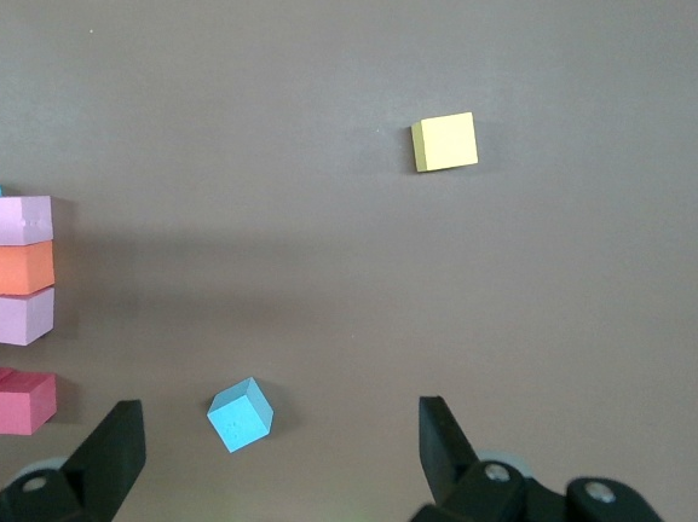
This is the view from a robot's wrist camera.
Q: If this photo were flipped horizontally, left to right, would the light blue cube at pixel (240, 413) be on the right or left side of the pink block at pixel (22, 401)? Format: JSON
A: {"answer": "left"}
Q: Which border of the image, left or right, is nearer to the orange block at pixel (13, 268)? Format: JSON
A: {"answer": "left"}
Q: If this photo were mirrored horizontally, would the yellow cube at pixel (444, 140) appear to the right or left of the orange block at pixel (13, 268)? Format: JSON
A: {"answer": "left"}
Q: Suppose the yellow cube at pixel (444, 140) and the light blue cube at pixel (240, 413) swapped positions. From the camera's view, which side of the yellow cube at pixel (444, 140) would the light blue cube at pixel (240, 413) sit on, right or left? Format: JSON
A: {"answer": "right"}
